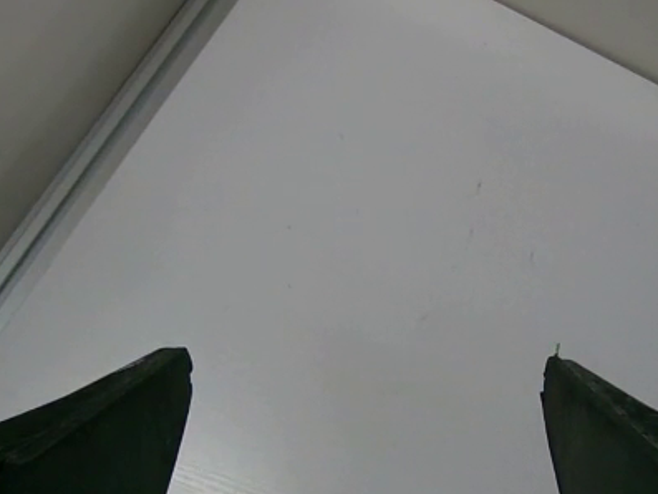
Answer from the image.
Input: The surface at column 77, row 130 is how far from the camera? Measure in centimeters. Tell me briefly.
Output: 60.1 cm, roughly.
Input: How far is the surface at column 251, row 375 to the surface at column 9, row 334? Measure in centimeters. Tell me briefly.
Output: It's about 17.6 cm.
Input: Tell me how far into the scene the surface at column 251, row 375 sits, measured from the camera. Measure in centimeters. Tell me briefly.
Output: The surface at column 251, row 375 sits about 50.7 cm away.
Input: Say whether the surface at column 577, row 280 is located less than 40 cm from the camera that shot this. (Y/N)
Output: N
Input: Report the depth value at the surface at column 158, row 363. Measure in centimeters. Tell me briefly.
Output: Close to 13.6 cm.
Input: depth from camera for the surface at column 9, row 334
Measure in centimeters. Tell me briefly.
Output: 49.0 cm or so.
